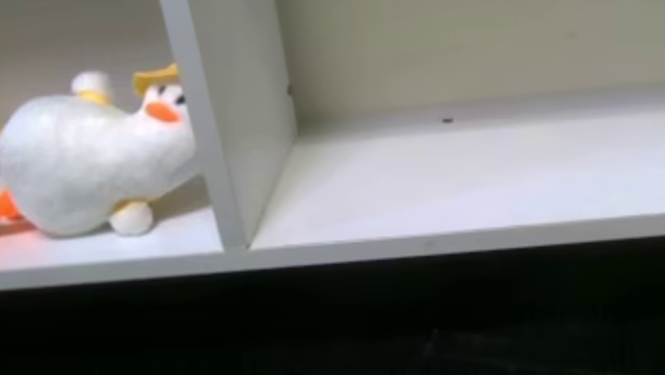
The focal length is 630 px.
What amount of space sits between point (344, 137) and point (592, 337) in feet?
0.679

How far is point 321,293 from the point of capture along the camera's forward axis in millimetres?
434

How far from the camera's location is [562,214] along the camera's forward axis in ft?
0.976

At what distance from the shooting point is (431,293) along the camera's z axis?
1.352 ft

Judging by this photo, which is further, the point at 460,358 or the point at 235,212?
the point at 460,358

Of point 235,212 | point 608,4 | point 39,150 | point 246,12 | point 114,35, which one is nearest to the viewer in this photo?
point 235,212

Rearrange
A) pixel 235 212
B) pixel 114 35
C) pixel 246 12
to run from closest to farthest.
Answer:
1. pixel 235 212
2. pixel 246 12
3. pixel 114 35

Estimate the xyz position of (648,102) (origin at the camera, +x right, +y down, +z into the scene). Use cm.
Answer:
(21.6, -5.8, 41.6)

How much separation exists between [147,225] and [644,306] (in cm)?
29.3

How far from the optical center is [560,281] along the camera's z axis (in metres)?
0.399

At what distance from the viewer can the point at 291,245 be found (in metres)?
0.313

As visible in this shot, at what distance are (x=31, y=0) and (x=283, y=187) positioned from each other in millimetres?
222

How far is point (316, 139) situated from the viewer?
1.454 feet

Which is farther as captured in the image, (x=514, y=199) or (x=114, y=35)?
(x=114, y=35)

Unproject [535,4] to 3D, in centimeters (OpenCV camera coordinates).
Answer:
(13.9, -12.5, 42.7)

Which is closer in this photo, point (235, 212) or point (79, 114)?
point (235, 212)

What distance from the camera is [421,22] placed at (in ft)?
1.444

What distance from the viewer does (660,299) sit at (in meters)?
0.365

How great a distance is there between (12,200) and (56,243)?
0.035 m

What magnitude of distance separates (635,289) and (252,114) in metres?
0.257

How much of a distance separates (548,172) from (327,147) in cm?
15.1

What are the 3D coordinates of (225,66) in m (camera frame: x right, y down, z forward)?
(-0.050, -0.057, 0.310)

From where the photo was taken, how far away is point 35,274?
33.8 cm
